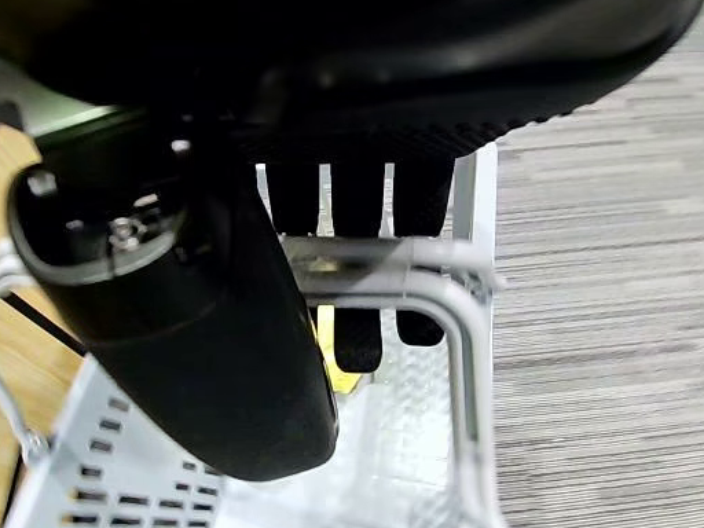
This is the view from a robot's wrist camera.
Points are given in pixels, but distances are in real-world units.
I want to know how far point [369, 472] is from point [197, 435].
I'd say 34.4 cm.
I want to know how far point [80, 508] is from the camera.
Depth: 25.5 cm.
How far back from the lens is point [197, 435]?
It's about 8.5 cm away.
Work out whether point [369, 472] or point [168, 367] is the more distant one.
It's point [369, 472].
